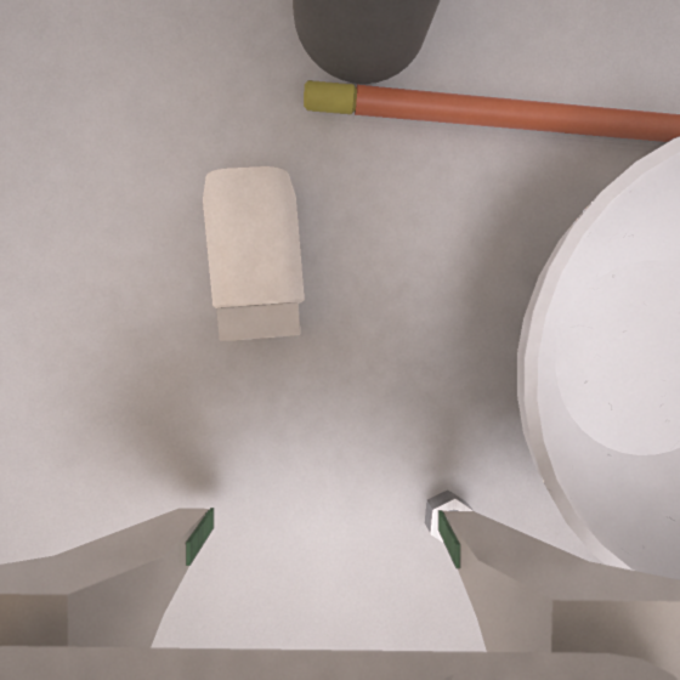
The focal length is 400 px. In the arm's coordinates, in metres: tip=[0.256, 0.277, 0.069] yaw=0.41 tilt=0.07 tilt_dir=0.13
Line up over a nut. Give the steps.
Nut: at (445, 504)
Where the gripper would land: (324, 499)
Error right in the image ≈ 0.036 m
Error up in the image ≈ 0.001 m
Image right, in the arm's axes = (cos(yaw), sin(yaw)) = (cos(0.41), sin(0.41)) = (0.917, 0.399)
Image up, in the arm's axes = (-sin(yaw), cos(yaw)) = (-0.399, 0.917)
Move = error right × image right + error up × image up = 0.036 × (0.917, 0.399) + 0.001 × (-0.399, 0.917) = (0.033, 0.015) m
Target = tip + move = (0.256, 0.277) + (0.033, 0.015) = (0.289, 0.292) m
Length of the move = √(0.033² + 0.015²) = 0.036 m
Already lined up (within 0.02 m)? 0.036 ≥ 0.02, so no
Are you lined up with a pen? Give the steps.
Pen: at (489, 111)
Where the gripper would land: (324, 499)
Error right in the image ≈ 0.046 m
Error up in the image ≈ 0.114 m
Image right, in the arm's axes = (cos(yaw), sin(yaw)) = (cos(0.41), sin(0.41)) = (0.917, 0.399)
Image up, in the arm's axes = (-sin(yaw), cos(yaw)) = (-0.399, 0.917)
Move = error right × image right + error up × image up = 0.046 × (0.917, 0.399) + 0.114 × (-0.399, 0.917) = (-0.003, 0.123) m
Target = tip + move = (0.256, 0.277) + (-0.003, 0.123) = (0.253, 0.400) m
Length of the move = √((-0.003)² + 0.123²) = 0.123 m
Lined up (within 0.02 m)? 0.123 ≥ 0.02, so no
